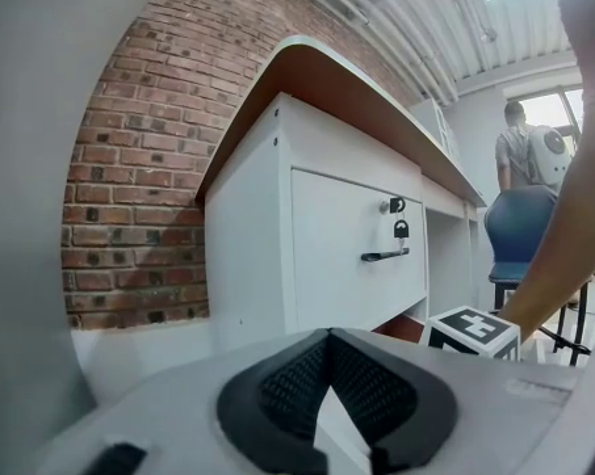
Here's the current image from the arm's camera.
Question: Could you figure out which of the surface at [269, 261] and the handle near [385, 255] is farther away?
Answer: handle near [385, 255]

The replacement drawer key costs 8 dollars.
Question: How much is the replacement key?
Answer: The replacement key costs 8 dollars.

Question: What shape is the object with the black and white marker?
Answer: It is shaped like a cube.

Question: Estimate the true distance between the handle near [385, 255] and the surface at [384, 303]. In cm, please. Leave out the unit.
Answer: 7.7

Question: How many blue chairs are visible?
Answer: There is one blue chair.

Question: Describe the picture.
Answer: A gripper is in front of a white desk with a drawer beside a brick wall, with a marker cube, a blue chair and a person wearing a backpack to the right.

